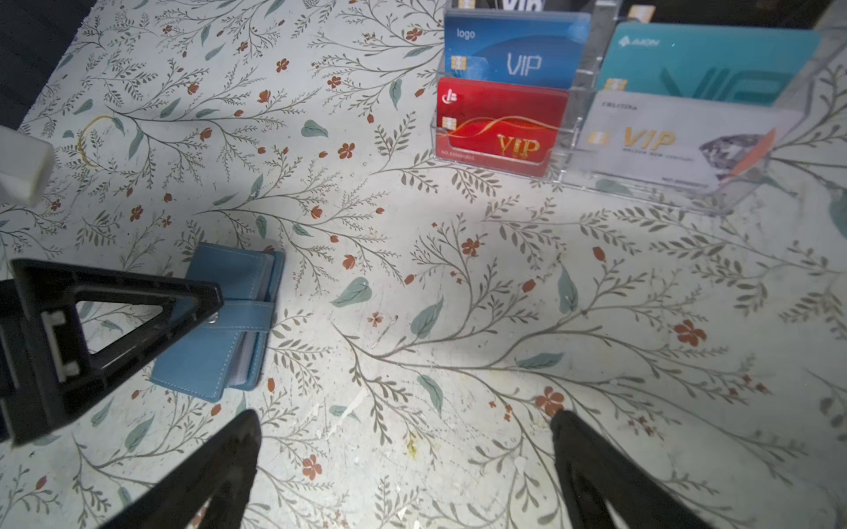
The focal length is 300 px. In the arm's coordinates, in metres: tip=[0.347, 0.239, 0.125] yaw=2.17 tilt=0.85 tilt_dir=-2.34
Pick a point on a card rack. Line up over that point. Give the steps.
Card rack: pixel (566, 168)
Going straight down, the gripper lands at: (443, 400)
Error right in the image ≈ 0.098 m
Error up in the image ≈ 0.143 m
Image right, in the arm's axes = (cos(yaw), sin(yaw)) = (cos(2.17), sin(2.17)) = (-0.564, 0.826)
Image up, in the arm's axes = (-sin(yaw), cos(yaw)) = (-0.826, -0.564)
Move = error right × image right + error up × image up = 0.098 × (-0.564, 0.826) + 0.143 × (-0.826, -0.564) = (-0.173, 0.000) m
Target = tip + move = (0.347, 0.239) + (-0.173, 0.000) = (0.174, 0.239) m
Length of the move = √((-0.173)² + 0.000²) = 0.173 m
Lined up already (within 0.02 m)? 0.173 ≥ 0.02, so no
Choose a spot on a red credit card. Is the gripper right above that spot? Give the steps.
Red credit card: pixel (501, 120)
Going straight down, the gripper lands at: (443, 400)
Error right in the image ≈ 0.055 m
Error up in the image ≈ 0.171 m
Image right, in the arm's axes = (cos(yaw), sin(yaw)) = (cos(2.17), sin(2.17)) = (-0.564, 0.826)
Image up, in the arm's axes = (-sin(yaw), cos(yaw)) = (-0.826, -0.564)
Move = error right × image right + error up × image up = 0.055 × (-0.564, 0.826) + 0.171 × (-0.826, -0.564) = (-0.172, -0.051) m
Target = tip + move = (0.347, 0.239) + (-0.172, -0.051) = (0.175, 0.188) m
Length of the move = √((-0.172)² + (-0.051)²) = 0.179 m
Lined up (within 0.02 m)? 0.179 ≥ 0.02, so no
